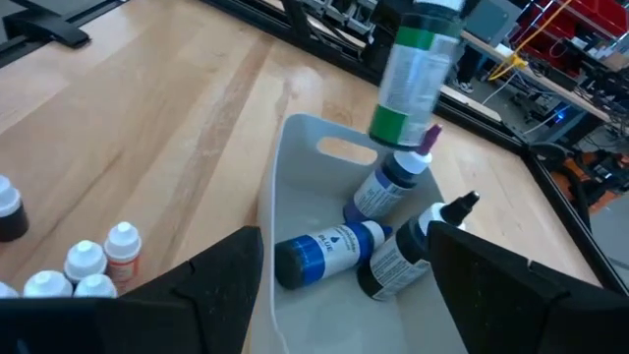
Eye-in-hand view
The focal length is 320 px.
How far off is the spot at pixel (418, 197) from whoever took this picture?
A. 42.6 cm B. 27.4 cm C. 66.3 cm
B.
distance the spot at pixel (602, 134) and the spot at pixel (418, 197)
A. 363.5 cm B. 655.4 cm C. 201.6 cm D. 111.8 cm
A.
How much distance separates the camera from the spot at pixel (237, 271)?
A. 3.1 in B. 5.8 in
A.
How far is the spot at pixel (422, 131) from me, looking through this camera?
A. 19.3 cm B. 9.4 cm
A.
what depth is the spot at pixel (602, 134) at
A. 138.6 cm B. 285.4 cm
B.
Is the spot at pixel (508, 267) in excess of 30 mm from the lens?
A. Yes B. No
A.
